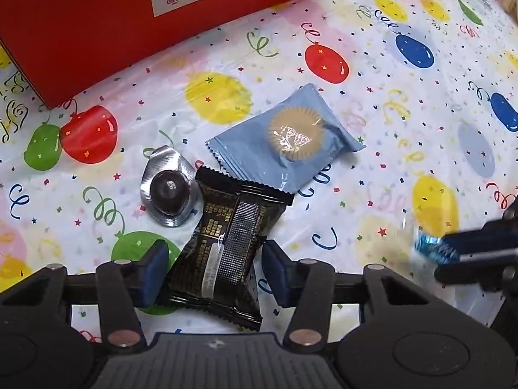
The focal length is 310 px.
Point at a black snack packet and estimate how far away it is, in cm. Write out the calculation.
Location: (222, 248)
Endpoints: (209, 312), (246, 181)
Size in the image = √((246 - 209)² + (312 - 181)²) = 136 px
Physical size ≈ 7.1 cm
Distance = focal length × physical size / size in the image = 310 × 7.1 / 136 = 16.2 cm
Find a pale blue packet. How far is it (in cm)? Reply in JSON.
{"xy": [284, 141], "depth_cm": 18.5}
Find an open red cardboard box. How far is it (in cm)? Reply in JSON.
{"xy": [144, 13], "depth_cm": 19.2}
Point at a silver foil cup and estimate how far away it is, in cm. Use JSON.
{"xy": [168, 191], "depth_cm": 17.9}
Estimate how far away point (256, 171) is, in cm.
18.8
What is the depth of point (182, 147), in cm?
20.1
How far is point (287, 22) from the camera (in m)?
0.248
